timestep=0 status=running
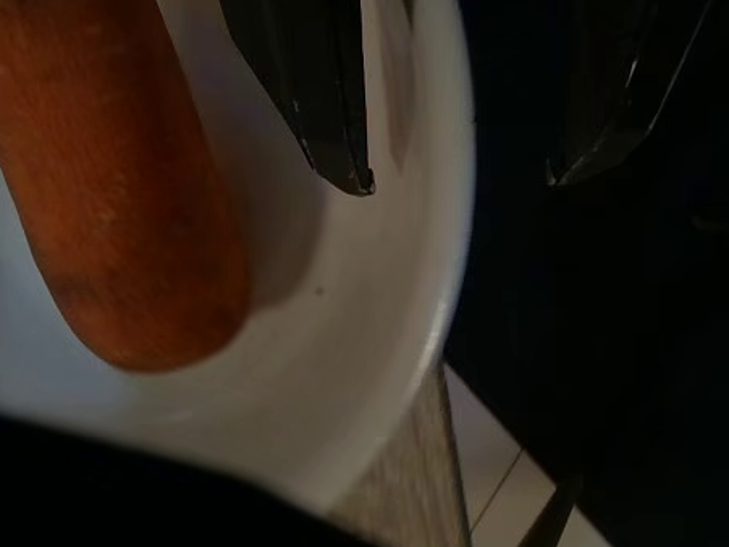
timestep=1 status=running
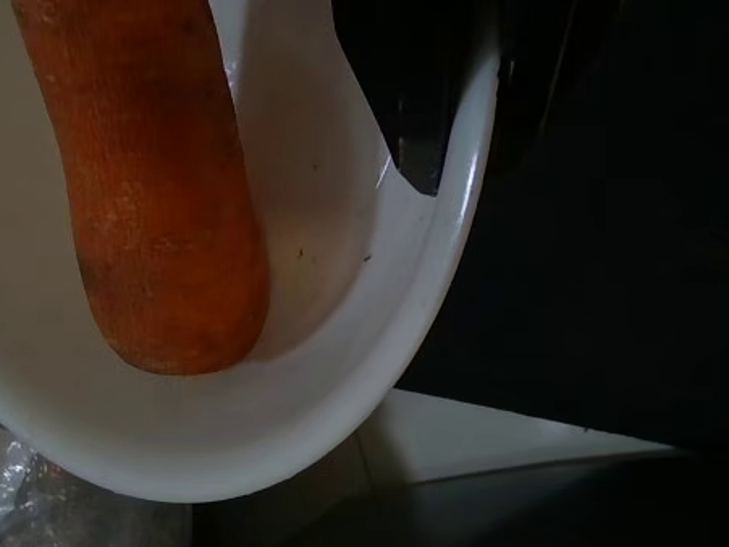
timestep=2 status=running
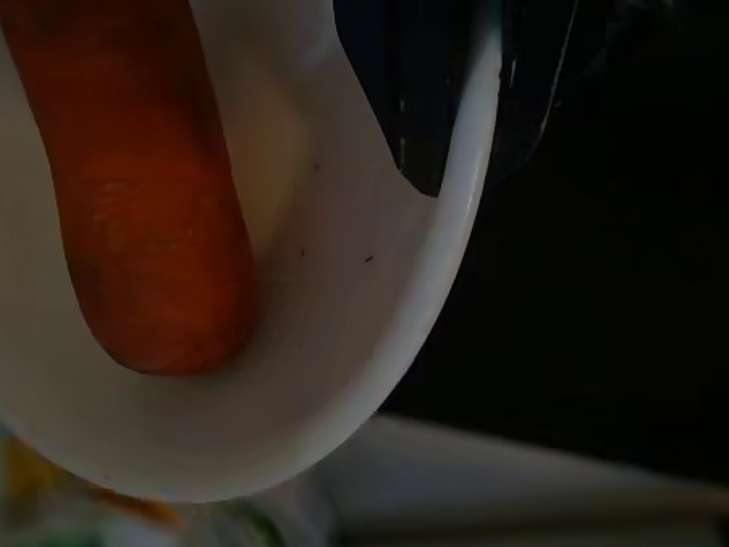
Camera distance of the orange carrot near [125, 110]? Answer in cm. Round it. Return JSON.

{"result_cm": 11}

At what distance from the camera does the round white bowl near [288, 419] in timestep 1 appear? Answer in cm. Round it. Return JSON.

{"result_cm": 11}

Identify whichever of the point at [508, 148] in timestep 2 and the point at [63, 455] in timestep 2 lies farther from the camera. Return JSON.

{"result": "point at [63, 455] in timestep 2"}

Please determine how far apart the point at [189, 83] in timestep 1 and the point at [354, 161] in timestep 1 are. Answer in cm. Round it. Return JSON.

{"result_cm": 4}

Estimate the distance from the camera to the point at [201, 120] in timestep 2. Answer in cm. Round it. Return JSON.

{"result_cm": 11}

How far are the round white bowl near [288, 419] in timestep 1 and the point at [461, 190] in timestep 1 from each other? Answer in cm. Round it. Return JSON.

{"result_cm": 5}

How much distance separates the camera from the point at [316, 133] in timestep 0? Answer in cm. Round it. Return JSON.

{"result_cm": 8}

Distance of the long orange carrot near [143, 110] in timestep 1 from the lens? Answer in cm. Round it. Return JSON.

{"result_cm": 10}

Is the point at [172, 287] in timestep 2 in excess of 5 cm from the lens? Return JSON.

{"result": true}

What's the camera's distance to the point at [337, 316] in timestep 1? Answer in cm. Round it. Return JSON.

{"result_cm": 12}

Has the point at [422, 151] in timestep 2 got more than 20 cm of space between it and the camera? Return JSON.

{"result": false}

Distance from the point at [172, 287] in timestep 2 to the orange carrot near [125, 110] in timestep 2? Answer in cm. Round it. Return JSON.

{"result_cm": 3}

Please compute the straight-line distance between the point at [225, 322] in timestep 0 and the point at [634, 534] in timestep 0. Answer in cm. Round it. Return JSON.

{"result_cm": 92}

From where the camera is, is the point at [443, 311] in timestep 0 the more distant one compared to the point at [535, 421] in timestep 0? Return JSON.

{"result": false}

